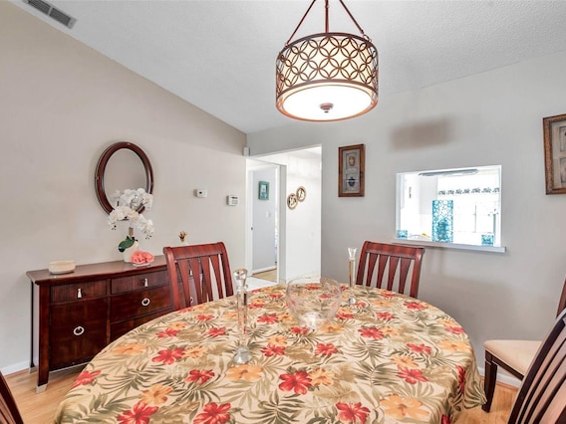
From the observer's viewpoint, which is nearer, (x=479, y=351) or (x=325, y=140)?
(x=479, y=351)

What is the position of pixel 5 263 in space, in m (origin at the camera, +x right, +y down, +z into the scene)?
(-2.12, 0.39, 2.28)

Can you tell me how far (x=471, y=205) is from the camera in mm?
2442

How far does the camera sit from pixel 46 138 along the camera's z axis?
245 cm

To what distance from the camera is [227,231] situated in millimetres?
3856

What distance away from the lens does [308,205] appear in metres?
5.16

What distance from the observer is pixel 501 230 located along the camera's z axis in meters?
2.15

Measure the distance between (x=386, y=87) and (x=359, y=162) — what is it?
2.35 feet

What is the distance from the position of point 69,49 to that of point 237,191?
2179 millimetres

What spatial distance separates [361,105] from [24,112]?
103 inches

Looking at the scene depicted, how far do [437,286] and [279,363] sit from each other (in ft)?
6.63

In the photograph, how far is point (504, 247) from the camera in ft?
6.97

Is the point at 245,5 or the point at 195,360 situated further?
the point at 245,5

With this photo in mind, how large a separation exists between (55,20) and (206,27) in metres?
1.26

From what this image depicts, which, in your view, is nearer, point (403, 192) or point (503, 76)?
point (503, 76)

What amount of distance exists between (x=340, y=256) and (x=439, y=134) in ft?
4.84

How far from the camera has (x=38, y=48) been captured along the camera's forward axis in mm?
2409

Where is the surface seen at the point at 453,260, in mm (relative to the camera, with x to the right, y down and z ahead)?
(1403, 396, 2365)

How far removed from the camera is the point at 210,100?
3254mm

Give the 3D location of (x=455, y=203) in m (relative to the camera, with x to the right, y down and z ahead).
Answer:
(1.52, -0.07, 2.53)

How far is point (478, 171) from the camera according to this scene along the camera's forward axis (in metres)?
2.34

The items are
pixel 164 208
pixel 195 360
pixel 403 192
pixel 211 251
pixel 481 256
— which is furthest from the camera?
pixel 164 208

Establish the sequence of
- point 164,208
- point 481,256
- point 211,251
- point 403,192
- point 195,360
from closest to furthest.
1. point 195,360
2. point 211,251
3. point 481,256
4. point 403,192
5. point 164,208
